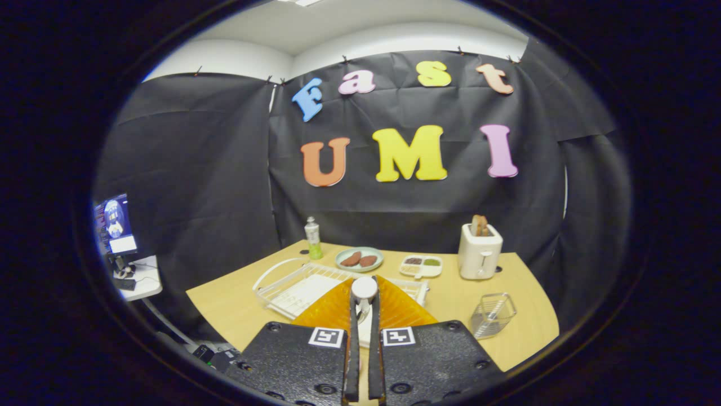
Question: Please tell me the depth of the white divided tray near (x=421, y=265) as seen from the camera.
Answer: approximately 0.624 m

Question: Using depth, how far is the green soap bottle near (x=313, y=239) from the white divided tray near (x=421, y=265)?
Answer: approximately 0.449 m

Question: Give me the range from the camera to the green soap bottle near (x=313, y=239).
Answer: approximately 0.726 m

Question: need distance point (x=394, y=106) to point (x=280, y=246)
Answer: approximately 1.213 m

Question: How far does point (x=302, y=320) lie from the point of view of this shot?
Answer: approximately 0.074 m

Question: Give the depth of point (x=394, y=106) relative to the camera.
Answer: approximately 0.809 m

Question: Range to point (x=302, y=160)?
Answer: approximately 1.008 m

